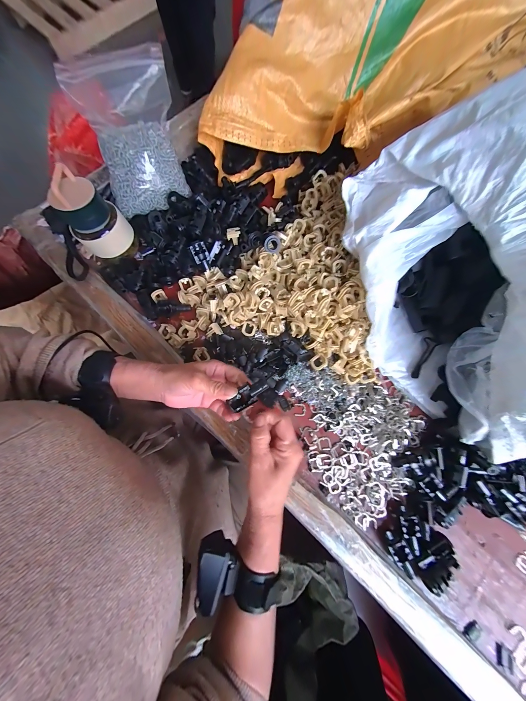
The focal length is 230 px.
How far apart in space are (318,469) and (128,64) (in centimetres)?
68.4

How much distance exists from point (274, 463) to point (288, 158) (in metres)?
0.53

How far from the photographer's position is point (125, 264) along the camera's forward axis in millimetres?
404

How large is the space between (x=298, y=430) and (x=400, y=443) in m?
0.15

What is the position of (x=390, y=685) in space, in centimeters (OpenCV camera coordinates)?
(35.6, 93.4, 63.0)

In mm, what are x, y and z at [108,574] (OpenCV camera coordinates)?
(-104, 151, 153)

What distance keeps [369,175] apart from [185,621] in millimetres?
656

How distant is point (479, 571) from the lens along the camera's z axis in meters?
0.32

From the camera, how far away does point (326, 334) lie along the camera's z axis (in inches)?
14.01

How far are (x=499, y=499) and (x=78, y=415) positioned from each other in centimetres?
53.2

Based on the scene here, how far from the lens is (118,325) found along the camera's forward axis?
37.2 centimetres

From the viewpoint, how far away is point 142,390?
0.28 meters

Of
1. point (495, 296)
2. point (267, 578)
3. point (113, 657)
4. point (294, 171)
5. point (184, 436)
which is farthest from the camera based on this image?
point (294, 171)

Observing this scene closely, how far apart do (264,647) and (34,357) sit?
39.0 cm

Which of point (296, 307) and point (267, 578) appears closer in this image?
point (267, 578)

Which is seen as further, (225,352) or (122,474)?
(225,352)

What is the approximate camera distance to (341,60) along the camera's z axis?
14.73 inches

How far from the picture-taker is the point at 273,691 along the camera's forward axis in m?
0.46

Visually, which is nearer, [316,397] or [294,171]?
[316,397]

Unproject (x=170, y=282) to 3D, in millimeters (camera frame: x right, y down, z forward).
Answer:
(-161, -119, 392)

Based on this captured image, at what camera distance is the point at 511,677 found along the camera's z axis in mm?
283

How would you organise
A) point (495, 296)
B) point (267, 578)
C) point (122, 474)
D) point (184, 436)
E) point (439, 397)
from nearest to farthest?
point (122, 474)
point (267, 578)
point (495, 296)
point (439, 397)
point (184, 436)

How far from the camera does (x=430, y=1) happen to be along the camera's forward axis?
327mm
